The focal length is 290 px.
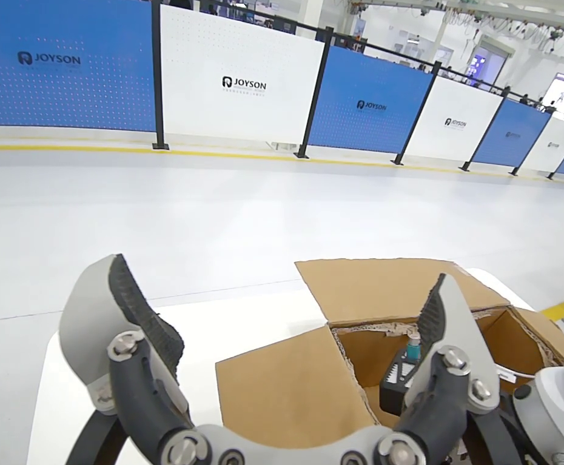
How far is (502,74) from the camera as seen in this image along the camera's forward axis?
6.51m

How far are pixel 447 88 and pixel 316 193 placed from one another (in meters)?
2.24

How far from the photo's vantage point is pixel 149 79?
237.5cm

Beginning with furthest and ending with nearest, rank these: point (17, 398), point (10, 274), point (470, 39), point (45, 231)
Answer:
point (470, 39) > point (45, 231) > point (10, 274) > point (17, 398)

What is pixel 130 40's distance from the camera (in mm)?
2200

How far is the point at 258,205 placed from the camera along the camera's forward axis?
216.8cm

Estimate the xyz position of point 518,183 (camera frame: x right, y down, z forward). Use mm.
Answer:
(3690, -776, 4399)

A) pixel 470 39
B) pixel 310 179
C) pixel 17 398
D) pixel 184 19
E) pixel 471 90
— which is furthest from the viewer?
pixel 470 39

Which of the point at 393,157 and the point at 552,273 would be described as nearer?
the point at 552,273

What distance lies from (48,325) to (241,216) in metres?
1.20

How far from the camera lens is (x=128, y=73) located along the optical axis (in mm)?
2299

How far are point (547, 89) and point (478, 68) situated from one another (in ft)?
4.93

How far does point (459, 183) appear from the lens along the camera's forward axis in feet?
12.37

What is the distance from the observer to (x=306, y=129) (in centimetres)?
310.8

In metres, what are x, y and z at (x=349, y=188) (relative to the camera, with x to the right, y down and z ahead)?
(0.647, -0.414, 2.815)

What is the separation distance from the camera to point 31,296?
3.724 ft

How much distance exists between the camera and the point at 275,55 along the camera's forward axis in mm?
2622

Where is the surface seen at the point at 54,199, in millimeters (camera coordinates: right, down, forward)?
(-1333, -198, 1707)

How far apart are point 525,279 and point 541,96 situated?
20.997 feet

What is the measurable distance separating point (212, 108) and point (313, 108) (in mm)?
1006

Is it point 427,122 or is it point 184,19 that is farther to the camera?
point 427,122

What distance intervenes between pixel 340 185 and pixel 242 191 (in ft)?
3.40

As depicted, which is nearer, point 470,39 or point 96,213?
point 96,213
